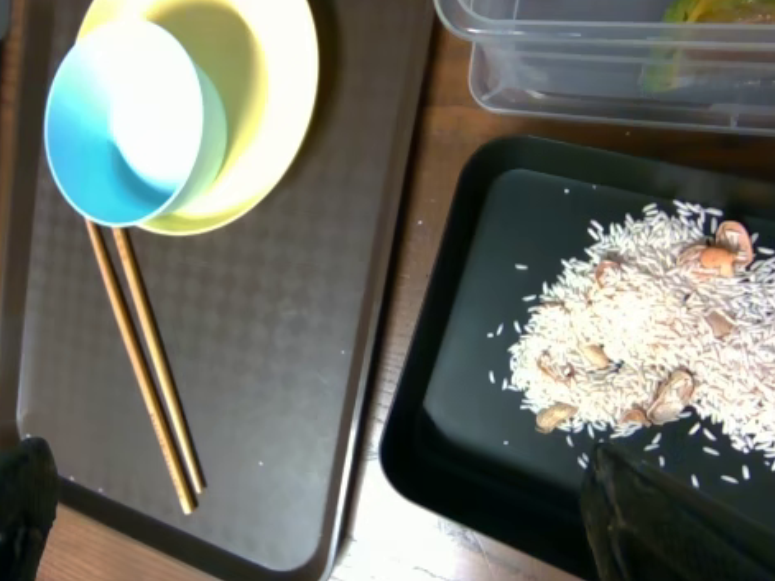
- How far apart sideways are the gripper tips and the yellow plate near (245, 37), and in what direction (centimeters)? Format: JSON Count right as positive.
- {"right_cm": -4.3}
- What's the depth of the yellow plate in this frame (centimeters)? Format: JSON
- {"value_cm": 32.7}
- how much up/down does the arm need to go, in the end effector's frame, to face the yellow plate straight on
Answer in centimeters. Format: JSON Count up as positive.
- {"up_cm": 7.8}
